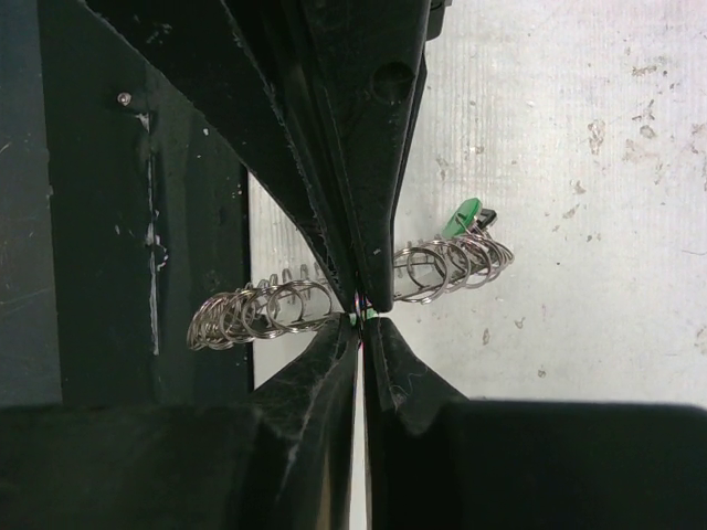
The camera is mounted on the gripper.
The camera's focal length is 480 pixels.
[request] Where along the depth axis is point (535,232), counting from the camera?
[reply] Around 12.1 in.
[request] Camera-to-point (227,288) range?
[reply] Around 12.9 in.
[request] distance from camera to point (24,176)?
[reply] Around 13.0 in.
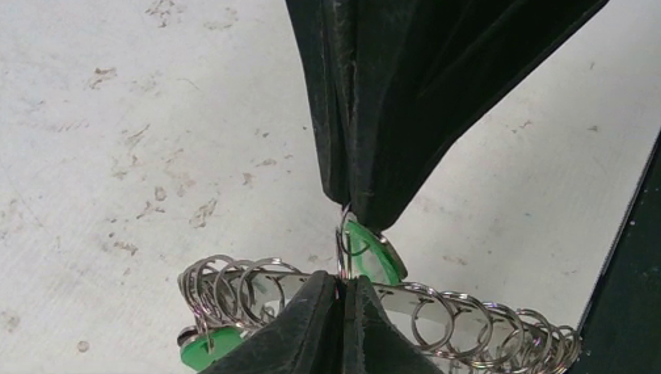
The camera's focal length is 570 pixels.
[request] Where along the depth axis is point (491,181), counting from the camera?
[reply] Around 13.7 in.
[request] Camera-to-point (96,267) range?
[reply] Around 13.5 in.
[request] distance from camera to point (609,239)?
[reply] Around 12.9 in.
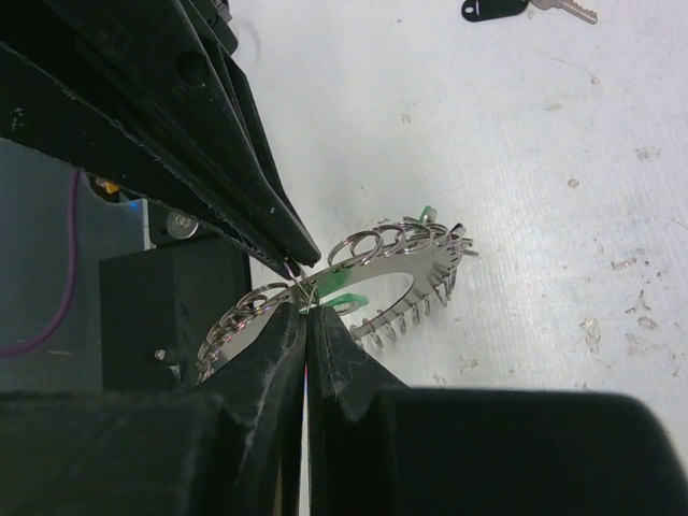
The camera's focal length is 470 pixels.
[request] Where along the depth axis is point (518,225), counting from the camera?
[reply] Around 12.9 in.
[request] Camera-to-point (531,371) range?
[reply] Around 12.0 in.
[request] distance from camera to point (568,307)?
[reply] Around 12.2 in.
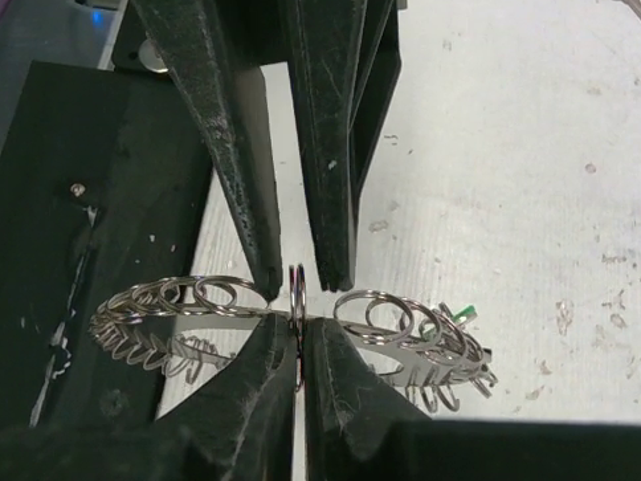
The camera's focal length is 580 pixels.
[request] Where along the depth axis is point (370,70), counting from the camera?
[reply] Around 6.2 in.
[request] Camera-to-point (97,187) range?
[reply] Around 14.2 in.
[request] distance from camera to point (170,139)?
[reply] Around 14.7 in.
